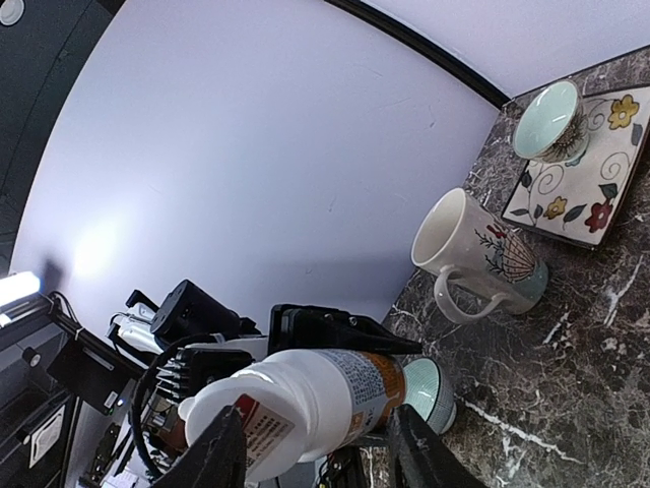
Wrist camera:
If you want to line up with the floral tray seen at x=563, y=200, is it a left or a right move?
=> The answer is right.
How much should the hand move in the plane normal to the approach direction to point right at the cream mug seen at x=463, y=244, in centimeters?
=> Move the gripper 13.4 centimeters to the right and 4.1 centimeters down.
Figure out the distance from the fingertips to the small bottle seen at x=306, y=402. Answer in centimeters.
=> Roughly 2.9 centimeters.
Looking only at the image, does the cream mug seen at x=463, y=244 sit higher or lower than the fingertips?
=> The cream mug seen at x=463, y=244 is higher in the image.
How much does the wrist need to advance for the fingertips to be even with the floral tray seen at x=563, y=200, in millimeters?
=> About 266 millimeters along the axis.
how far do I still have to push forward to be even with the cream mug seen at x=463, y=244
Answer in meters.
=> Around 0.208 meters to go.
